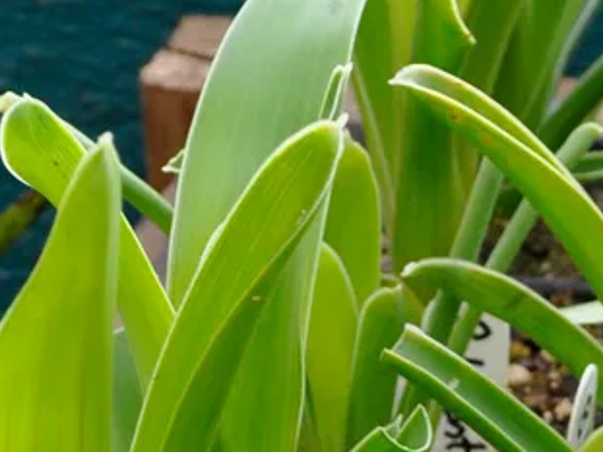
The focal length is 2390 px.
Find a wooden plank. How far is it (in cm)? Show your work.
Pixel: (167, 107)
Edge pixels: (154, 187), (179, 53)
Size in pixels = √((179 − 154)² + (187 − 53)²) = 136 px
Actual size ≈ 5.2 cm
Depth = focal length × actual size ÷ size in pixels = 2390 × 5.2 ÷ 136 = 91.4 cm
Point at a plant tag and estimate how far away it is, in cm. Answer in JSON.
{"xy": [578, 437], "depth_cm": 58.5}
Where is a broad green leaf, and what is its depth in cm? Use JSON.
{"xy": [210, 185], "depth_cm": 51.8}
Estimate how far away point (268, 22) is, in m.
0.527
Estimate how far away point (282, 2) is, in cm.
52.9
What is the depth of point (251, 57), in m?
0.523
